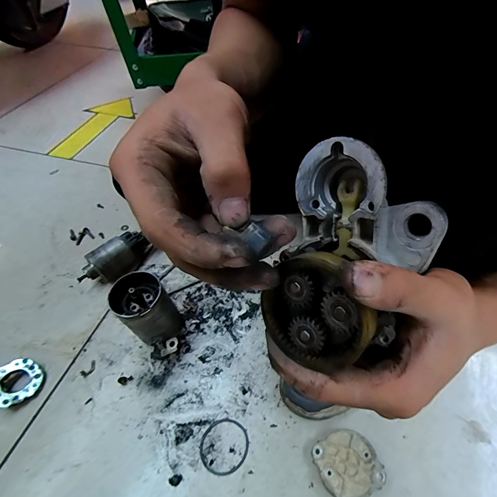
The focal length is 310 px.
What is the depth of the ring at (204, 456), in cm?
36.8
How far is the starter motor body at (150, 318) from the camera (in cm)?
41.8
